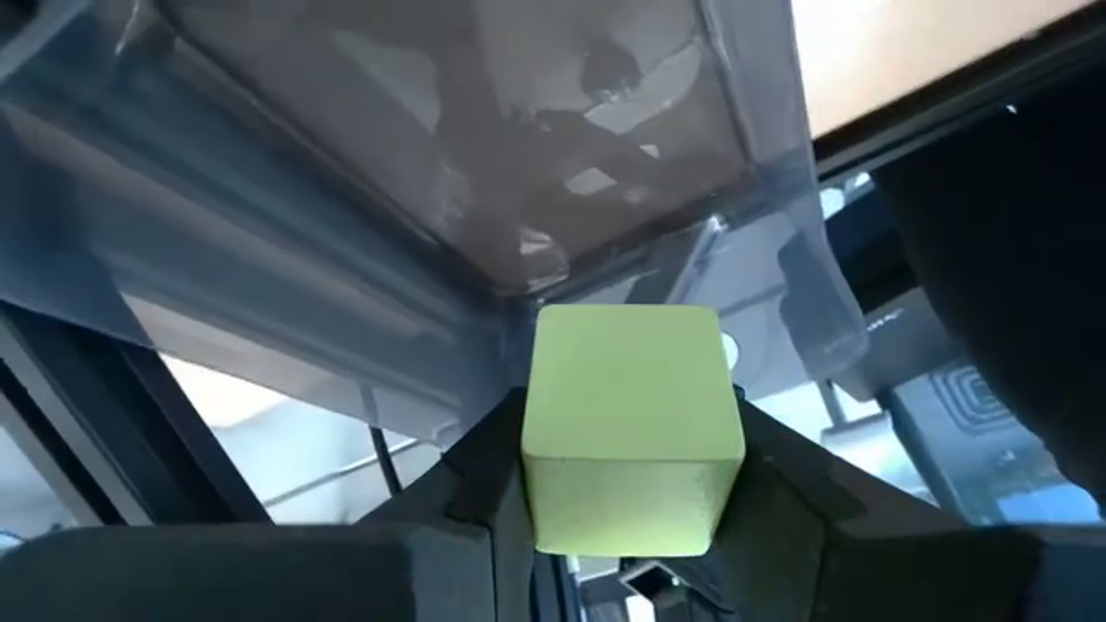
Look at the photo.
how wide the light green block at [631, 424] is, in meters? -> 0.030 m
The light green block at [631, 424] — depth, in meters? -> 0.078 m
